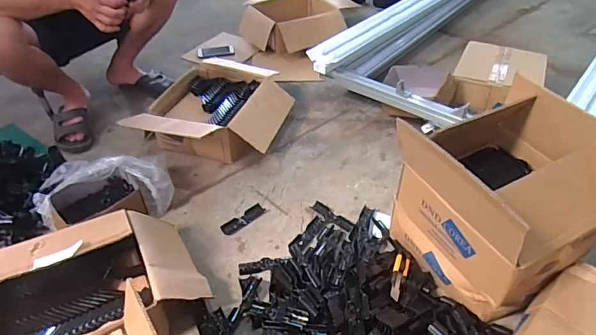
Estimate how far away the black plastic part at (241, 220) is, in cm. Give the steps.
Opposite edges: (223, 233), (263, 207)
Real size parallel to the image plane ~ 12.6 cm
Size in the image = sqrt((263 - 223)**2 + (233 - 207)**2) = 48 px
Focal length ~ 430 px
Depth = focal length * real size / size in the image = 430 * 12.6 / 48 = 112.9 cm
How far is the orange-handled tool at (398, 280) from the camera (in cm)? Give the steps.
Opposite edges: (403, 256), (393, 299)
Real size parallel to the image plane ~ 9.6 cm
Size in the image = sqrt((403 - 393)**2 + (299 - 256)**2) = 44 px
Depth = focal length * real size / size in the image = 430 * 9.6 / 44 = 93.8 cm
